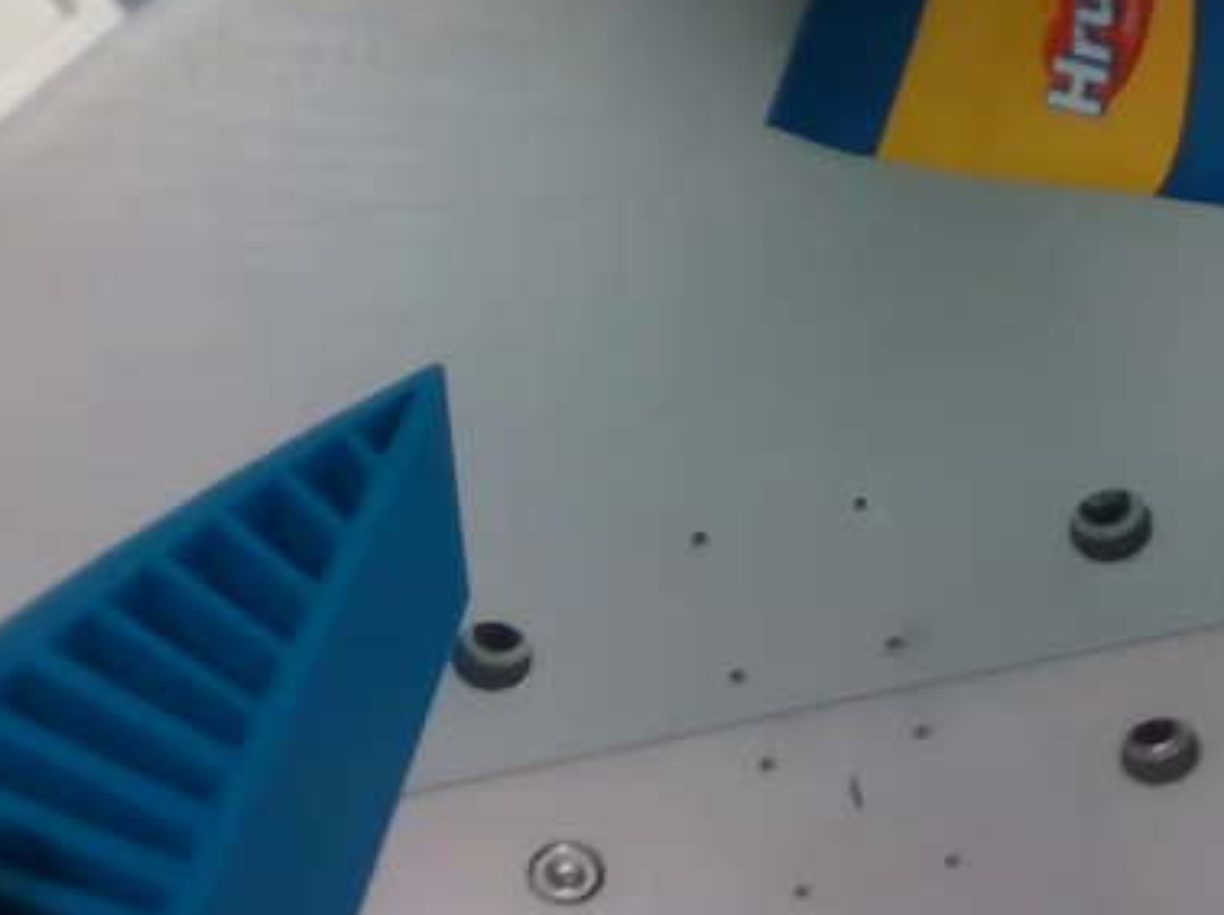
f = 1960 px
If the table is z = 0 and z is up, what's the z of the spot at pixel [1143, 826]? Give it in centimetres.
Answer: 0.0 centimetres.
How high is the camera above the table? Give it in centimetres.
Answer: 37.8 centimetres.
